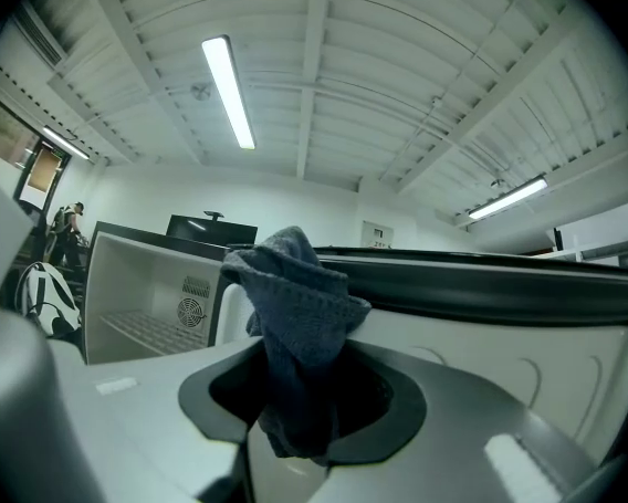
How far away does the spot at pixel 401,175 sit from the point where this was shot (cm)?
I'd estimate 217.6 centimetres.

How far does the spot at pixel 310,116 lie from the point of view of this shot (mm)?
1403 millimetres.

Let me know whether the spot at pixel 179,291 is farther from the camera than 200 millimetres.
yes

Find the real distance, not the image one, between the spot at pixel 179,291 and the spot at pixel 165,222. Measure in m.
roughly 2.610 metres

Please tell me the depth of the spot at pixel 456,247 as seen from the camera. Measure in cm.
It's about 246.2 centimetres away.

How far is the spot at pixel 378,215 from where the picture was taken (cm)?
The depth is 232.6 centimetres.

